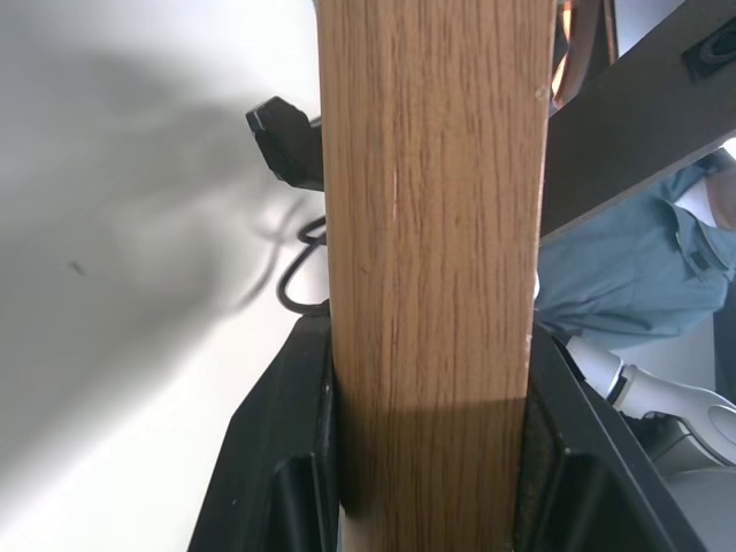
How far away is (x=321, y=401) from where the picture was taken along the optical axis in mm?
64

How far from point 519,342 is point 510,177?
0.075ft

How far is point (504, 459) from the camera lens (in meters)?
0.07

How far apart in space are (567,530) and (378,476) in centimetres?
2.7

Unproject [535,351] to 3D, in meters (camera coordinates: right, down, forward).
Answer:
(0.028, 0.012, 0.075)

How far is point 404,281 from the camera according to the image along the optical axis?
61mm

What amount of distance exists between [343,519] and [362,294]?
0.04m

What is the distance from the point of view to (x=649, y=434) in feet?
1.06

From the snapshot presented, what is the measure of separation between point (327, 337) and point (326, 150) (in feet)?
0.10

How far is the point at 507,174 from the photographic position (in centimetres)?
6.1

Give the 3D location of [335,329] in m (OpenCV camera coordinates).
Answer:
(-0.005, 0.008, 0.070)

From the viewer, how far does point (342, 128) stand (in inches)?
2.47

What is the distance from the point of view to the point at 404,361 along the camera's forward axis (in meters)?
0.06

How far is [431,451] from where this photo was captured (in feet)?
0.22

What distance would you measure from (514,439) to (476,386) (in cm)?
1.1

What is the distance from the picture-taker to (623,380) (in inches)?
13.15

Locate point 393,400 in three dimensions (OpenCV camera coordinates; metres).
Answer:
(0.004, 0.017, 0.064)
